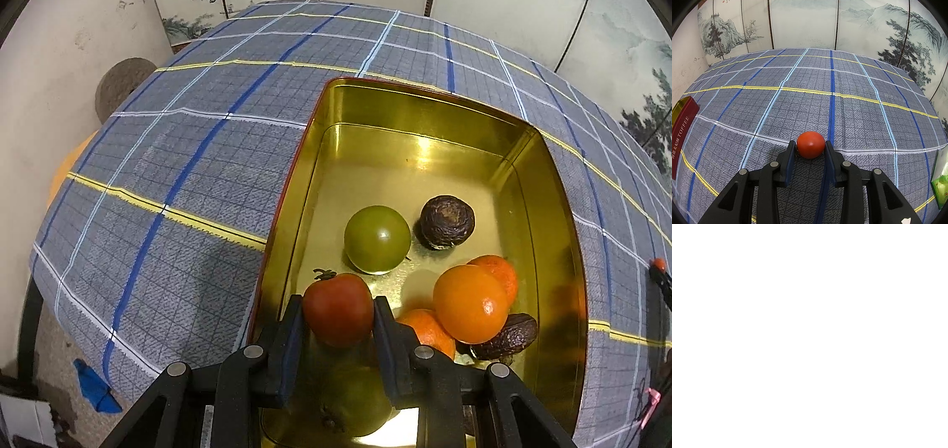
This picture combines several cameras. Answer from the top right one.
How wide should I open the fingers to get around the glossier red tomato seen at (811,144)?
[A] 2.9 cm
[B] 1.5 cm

A

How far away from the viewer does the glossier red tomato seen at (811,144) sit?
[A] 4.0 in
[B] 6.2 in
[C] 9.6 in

A

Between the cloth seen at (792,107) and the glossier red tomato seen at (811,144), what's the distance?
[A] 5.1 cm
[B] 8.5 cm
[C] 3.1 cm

B

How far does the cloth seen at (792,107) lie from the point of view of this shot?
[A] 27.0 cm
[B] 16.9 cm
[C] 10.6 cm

B

